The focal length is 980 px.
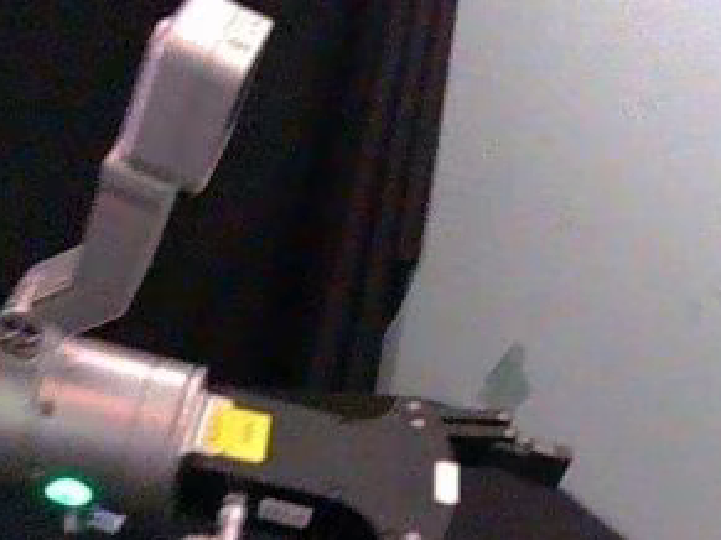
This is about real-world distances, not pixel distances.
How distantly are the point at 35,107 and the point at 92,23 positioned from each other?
0.089 meters

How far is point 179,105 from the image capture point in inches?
10.17

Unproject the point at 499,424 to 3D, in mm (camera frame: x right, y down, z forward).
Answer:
(57, 64, 394)

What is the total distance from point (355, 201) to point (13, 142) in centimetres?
31.2

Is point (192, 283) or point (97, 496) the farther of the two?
point (192, 283)

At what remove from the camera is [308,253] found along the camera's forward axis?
1.004 m

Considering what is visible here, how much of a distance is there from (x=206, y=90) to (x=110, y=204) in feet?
0.162

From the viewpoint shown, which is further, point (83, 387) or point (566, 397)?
point (566, 397)

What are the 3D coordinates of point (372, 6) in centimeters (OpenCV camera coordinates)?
(1.3, -25.2, 96.3)

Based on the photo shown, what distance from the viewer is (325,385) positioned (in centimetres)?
99.8

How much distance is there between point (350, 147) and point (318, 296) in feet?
0.495

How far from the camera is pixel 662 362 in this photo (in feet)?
2.140

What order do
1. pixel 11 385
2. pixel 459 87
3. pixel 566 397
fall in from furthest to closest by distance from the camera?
pixel 459 87 → pixel 566 397 → pixel 11 385

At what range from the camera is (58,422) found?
0.324 m

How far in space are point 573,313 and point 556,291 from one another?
3.0cm

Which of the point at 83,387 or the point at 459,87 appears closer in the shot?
the point at 83,387

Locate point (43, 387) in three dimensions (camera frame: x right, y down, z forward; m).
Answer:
(-0.104, 0.039, 0.324)

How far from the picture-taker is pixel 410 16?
0.946m

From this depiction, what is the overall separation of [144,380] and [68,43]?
62.2 cm

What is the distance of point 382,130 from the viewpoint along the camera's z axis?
3.138 feet

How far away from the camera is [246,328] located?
1008 mm

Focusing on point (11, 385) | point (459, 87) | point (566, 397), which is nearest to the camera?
point (11, 385)

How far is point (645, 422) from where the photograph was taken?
2.170 ft
